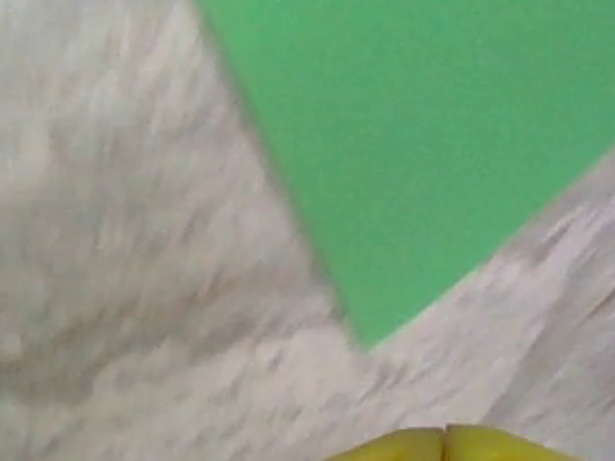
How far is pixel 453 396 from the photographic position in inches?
5.37

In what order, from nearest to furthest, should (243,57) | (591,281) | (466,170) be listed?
(243,57) < (466,170) < (591,281)

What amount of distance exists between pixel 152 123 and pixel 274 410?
0.140 ft

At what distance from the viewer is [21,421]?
0.339 ft

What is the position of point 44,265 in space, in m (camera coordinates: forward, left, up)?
(0.099, 0.027, -0.003)

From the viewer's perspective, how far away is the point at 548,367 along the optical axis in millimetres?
146

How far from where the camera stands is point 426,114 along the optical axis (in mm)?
117

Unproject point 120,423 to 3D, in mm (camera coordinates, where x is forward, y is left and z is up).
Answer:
(109, 21, -22)

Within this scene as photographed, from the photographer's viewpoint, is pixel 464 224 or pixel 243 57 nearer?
pixel 243 57

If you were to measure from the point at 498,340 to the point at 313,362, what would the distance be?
3.3 centimetres

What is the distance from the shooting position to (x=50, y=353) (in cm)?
10.2

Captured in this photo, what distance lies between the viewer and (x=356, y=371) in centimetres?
12.5

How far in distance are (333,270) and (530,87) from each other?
39mm

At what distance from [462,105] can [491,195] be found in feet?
0.05

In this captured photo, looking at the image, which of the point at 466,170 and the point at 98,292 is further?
the point at 466,170

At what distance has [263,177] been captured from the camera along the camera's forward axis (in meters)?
0.11

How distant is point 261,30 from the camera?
0.335ft

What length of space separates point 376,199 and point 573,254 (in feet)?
0.14

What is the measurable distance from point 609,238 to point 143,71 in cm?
8.5

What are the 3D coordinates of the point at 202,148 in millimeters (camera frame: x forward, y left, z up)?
(103, 12, 10)

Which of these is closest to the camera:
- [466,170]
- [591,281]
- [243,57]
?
[243,57]

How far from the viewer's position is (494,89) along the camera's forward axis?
0.401 ft
